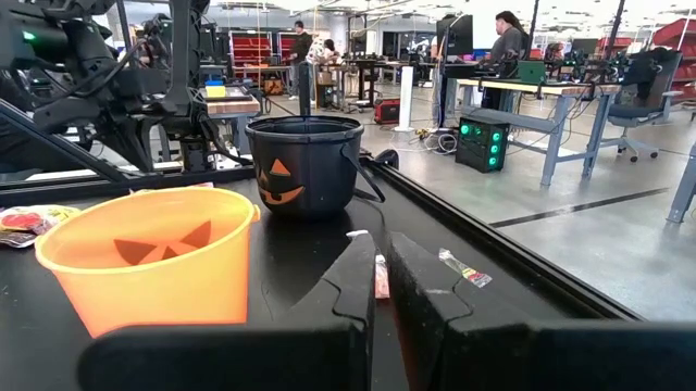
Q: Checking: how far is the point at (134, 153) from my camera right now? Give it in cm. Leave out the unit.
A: 48.4
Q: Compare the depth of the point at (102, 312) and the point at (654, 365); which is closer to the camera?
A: point at (654, 365)
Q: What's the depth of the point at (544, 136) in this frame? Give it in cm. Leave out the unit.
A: 386.3
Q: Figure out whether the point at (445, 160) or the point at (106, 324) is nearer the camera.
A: point at (106, 324)
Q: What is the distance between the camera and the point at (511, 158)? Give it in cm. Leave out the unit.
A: 371.5
